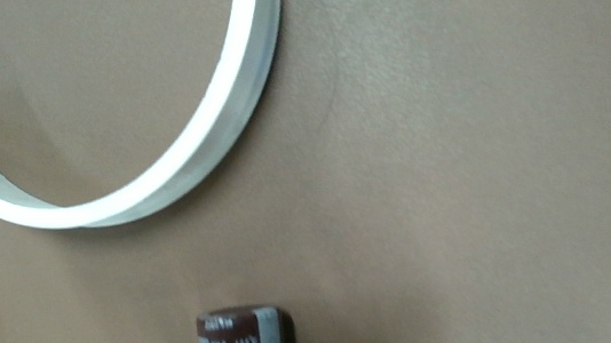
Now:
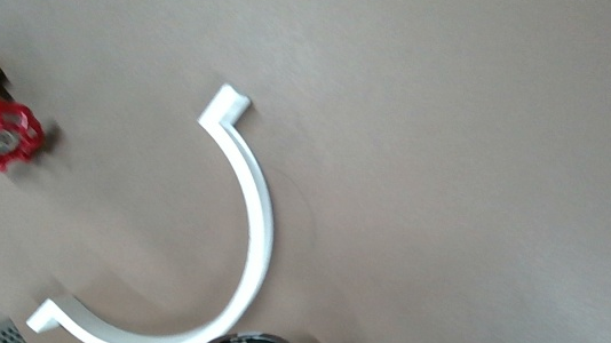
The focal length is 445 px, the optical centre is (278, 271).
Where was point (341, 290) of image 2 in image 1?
[340, 214]
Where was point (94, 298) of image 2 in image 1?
out of view
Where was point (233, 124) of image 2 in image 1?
out of view
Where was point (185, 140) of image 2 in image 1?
out of view
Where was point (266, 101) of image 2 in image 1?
out of view
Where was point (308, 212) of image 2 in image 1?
[332, 66]
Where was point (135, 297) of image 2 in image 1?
[37, 133]
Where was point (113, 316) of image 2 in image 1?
[0, 152]
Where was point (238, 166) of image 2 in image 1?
out of view
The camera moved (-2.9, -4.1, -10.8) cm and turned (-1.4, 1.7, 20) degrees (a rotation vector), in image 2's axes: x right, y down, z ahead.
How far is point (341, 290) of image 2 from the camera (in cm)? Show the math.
Same point in image 1: (340, 214)
Lens distortion: small
With the camera's turn undone = (340, 214) rotated by (1.4, -1.7, -20) degrees = (302, 188)
Disparity in y = 188 - 290 = -102 px
Pixels from centre = 188 - 271 = -83 px
Depth = (focal length * move down - pixels from centre * move ahead) / disparity = (445 * (-4.1) - (-83) * (-10.8)) / (-102) = (-1824.5 - 896.4) / (-102) = -2720.9 / (-102) = 26.7 cm
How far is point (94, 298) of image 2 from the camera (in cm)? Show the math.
Same point in image 1: out of view, so can't triangulate
Depth ~ 29.9 cm
